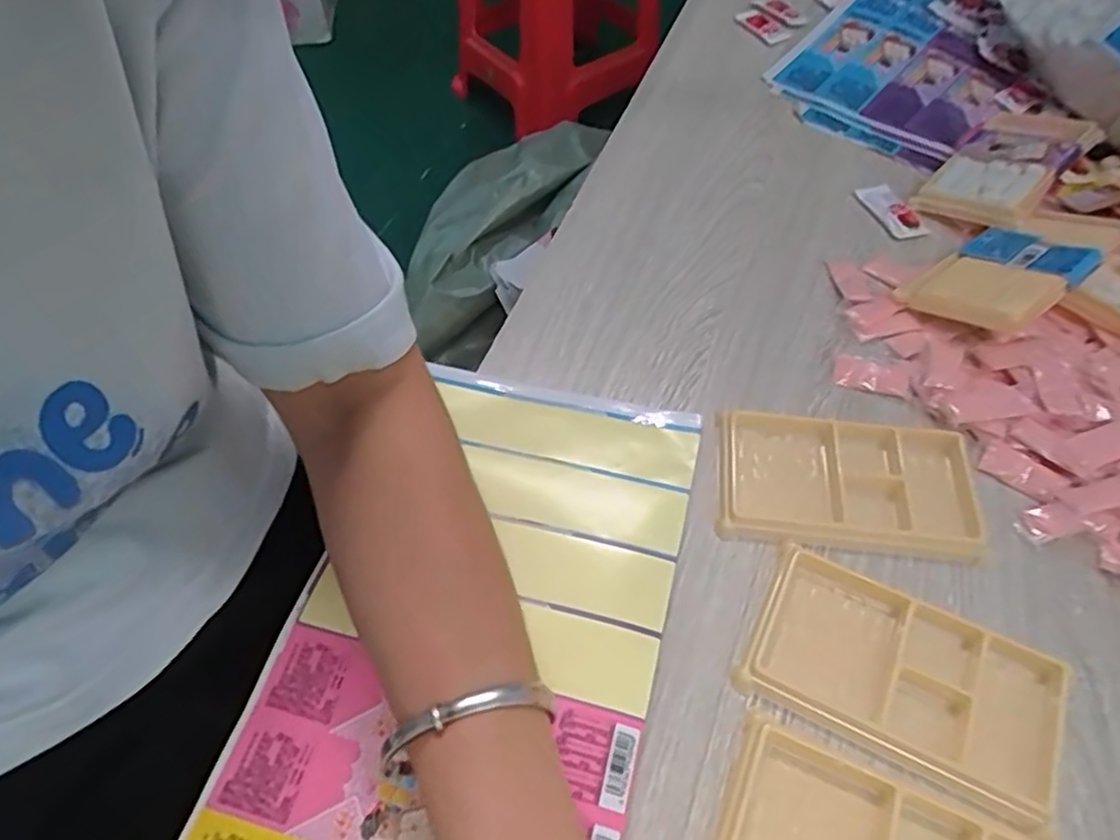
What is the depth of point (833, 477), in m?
0.374
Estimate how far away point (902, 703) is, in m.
0.323
